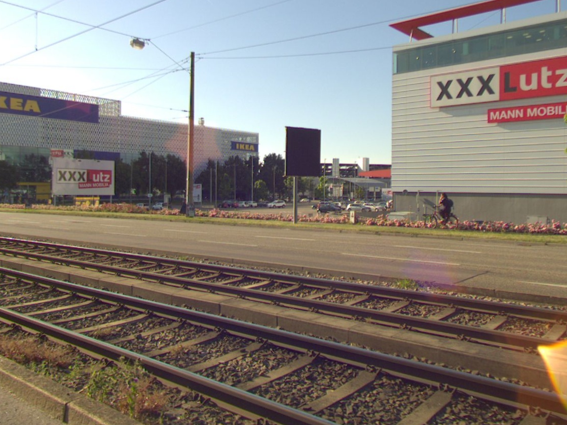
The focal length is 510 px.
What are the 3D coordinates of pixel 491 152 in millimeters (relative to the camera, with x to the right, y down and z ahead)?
(26869, -7690, 67664)

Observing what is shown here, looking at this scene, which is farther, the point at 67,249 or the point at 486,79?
the point at 486,79

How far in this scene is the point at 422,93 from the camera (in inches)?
2879

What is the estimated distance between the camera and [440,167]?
7189 cm

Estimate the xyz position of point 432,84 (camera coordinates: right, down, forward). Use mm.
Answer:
(20727, -17384, 71556)

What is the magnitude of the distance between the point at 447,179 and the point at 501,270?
62.5 meters

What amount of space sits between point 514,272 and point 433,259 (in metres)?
2.54

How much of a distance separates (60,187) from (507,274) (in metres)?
55.4

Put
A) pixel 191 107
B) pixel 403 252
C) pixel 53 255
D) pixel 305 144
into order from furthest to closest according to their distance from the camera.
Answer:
pixel 191 107, pixel 305 144, pixel 403 252, pixel 53 255

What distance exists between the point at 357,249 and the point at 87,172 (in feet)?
169

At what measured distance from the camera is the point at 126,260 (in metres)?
12.2

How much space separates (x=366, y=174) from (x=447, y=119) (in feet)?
47.2

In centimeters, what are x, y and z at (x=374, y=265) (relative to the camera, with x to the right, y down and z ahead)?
(211, 118, 1214)

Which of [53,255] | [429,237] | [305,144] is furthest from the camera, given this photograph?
[305,144]

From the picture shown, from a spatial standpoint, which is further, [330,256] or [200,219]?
[200,219]

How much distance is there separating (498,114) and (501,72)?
522 cm

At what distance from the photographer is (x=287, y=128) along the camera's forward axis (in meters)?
28.1

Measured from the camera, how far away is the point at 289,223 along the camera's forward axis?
3338cm

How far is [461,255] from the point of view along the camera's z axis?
47.3ft

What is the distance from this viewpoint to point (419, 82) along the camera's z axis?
2890 inches

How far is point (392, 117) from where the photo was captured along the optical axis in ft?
250

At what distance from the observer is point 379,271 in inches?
439

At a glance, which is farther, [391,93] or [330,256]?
[391,93]
